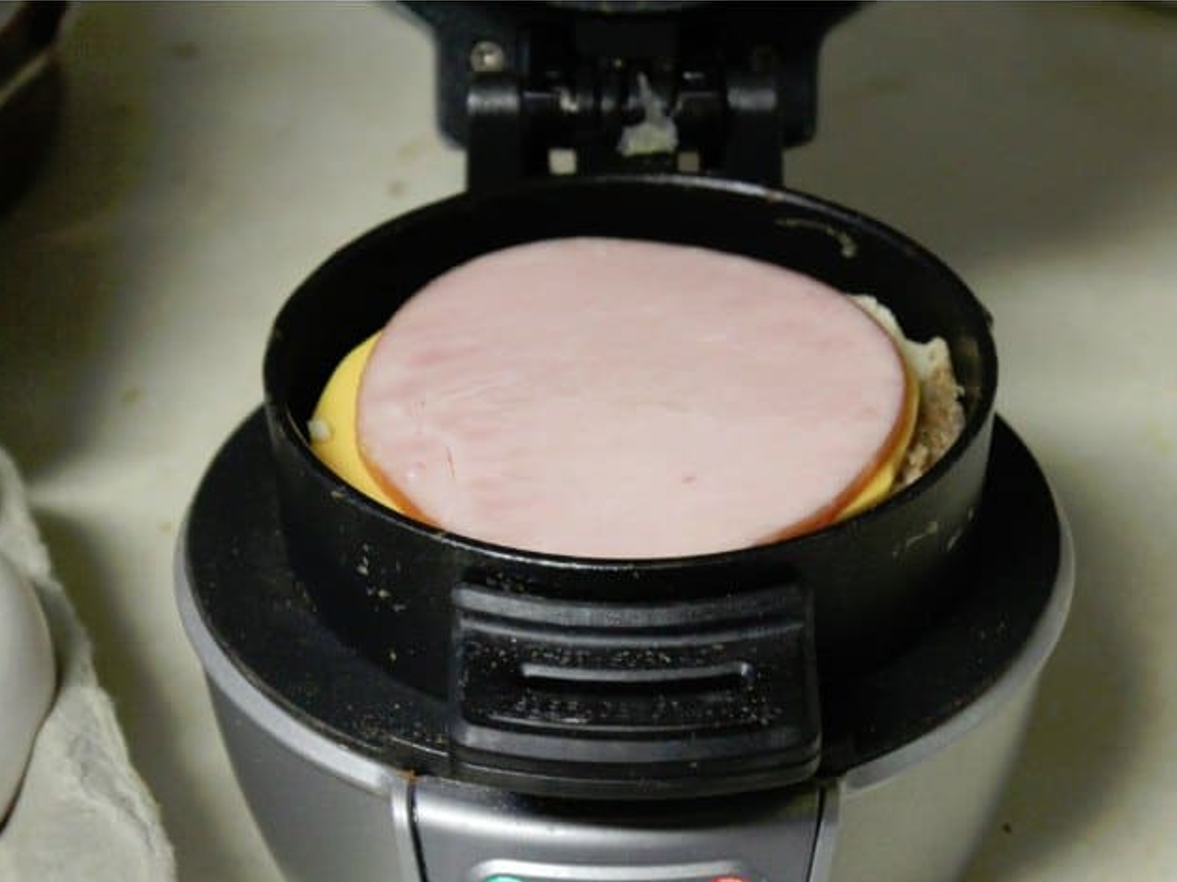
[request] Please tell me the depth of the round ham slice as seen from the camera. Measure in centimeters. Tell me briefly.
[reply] The depth is 47.4 centimetres.
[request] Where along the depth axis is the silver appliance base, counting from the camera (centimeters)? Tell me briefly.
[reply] Maybe 45.6 centimetres.
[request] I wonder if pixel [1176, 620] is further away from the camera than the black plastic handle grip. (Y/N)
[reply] Y.
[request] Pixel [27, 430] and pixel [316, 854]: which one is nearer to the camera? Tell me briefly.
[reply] Pixel [316, 854] is nearer.
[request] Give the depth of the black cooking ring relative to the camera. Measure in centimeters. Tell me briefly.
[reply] Close to 43.7 centimetres.
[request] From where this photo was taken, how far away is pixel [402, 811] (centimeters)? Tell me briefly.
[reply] The depth is 44.9 centimetres.
